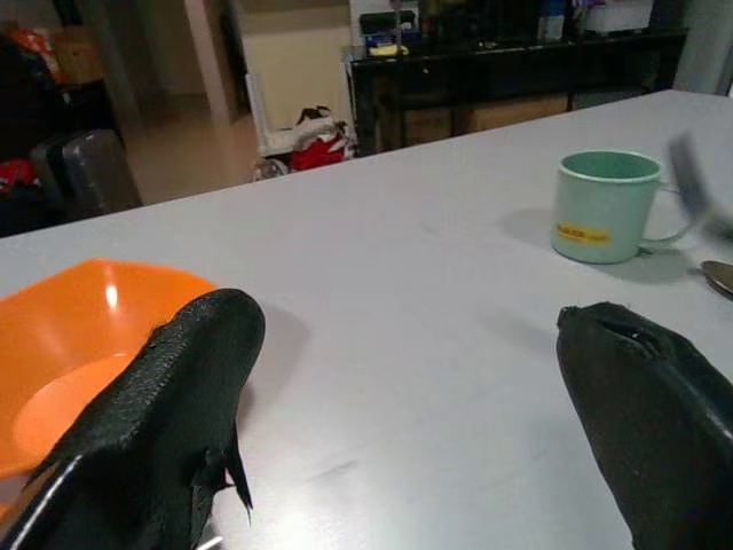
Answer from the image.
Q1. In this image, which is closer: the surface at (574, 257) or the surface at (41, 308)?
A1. The surface at (41, 308)

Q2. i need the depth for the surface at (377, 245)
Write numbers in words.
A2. Forty-seven centimetres

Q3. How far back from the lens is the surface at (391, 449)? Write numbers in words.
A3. Twenty-seven centimetres

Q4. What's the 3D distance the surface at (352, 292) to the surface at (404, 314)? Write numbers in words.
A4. Six centimetres

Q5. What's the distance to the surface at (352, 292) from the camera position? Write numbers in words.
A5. Forty centimetres

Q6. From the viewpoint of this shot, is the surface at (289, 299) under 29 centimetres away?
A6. No

